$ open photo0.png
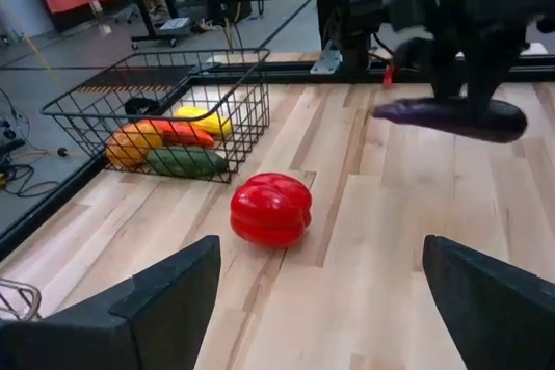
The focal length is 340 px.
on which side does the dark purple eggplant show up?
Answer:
Right.
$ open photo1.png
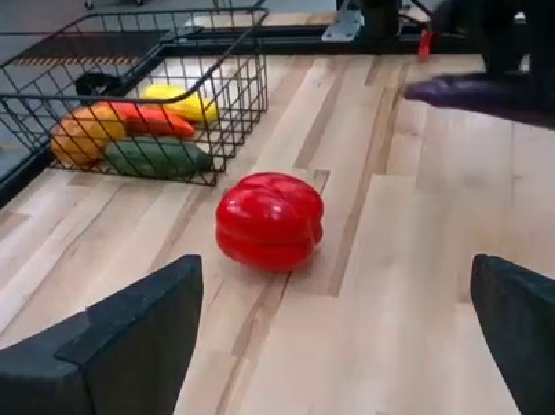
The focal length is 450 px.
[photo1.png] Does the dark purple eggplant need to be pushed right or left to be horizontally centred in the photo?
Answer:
Left.
